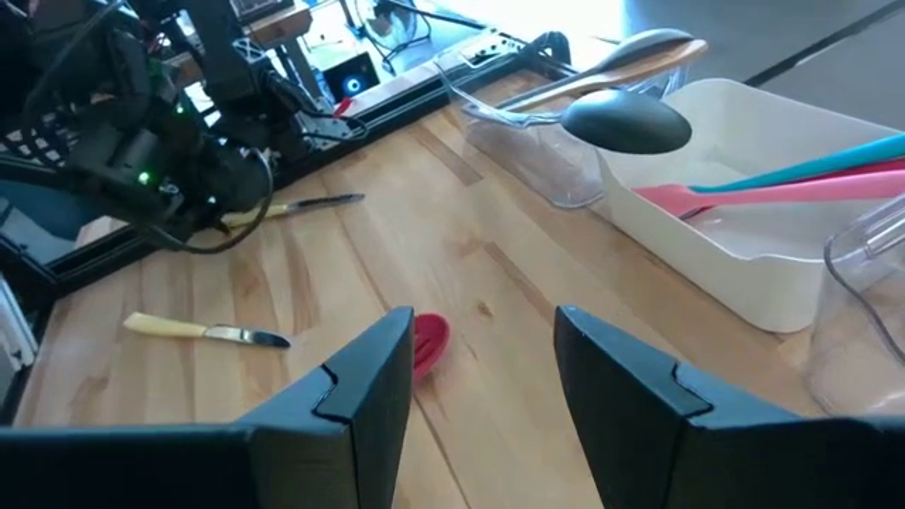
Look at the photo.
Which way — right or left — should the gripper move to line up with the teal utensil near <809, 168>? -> right
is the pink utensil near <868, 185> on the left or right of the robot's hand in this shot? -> right
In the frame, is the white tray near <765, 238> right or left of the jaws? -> right
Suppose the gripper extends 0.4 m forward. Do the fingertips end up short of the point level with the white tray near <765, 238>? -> no
